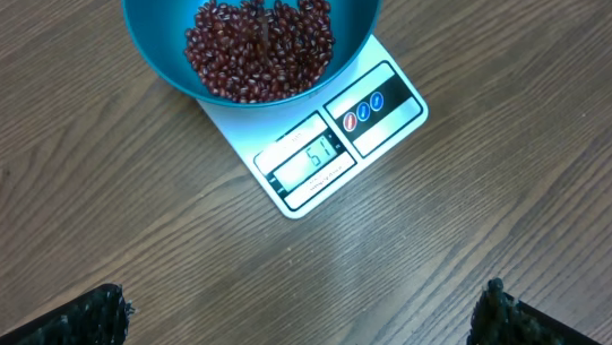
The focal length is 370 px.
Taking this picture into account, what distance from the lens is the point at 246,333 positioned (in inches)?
11.85

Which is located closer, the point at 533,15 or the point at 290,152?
the point at 290,152

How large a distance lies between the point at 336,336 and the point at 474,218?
0.153 m

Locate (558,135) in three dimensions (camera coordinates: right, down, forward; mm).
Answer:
(224, -33, 323)

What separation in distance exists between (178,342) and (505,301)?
0.286m

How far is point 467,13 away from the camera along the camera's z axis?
13.36 inches

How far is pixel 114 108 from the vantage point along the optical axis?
328 mm

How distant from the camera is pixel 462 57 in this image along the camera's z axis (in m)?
0.333

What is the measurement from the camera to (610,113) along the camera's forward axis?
1.070 ft

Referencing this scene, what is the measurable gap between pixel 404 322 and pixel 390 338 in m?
0.017

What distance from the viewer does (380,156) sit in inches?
12.63

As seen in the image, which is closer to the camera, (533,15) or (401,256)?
(401,256)

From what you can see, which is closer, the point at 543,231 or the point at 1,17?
the point at 543,231

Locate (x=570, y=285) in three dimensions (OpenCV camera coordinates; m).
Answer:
(0.224, 0.096, 0.306)

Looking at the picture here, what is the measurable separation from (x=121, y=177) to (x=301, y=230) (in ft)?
0.537

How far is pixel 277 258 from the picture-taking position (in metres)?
0.309

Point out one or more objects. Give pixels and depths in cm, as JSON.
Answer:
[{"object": "scale", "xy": [385, 114], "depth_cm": 30.8}]

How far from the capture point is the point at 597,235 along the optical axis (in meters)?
0.312
